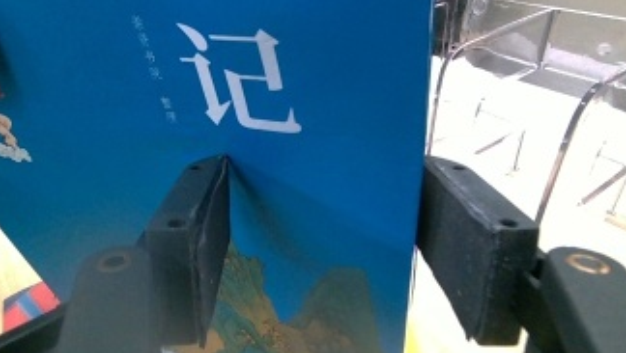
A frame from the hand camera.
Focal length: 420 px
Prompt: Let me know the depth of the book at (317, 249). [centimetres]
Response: About 11.1 cm.

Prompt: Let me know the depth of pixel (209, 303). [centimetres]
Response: About 8.1 cm.

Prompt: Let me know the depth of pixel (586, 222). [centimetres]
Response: About 33.0 cm.

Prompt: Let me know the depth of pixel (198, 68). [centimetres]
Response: About 8.7 cm.

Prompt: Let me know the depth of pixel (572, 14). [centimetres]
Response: About 31.1 cm.

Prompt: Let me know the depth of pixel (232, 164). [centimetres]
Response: About 10.1 cm.

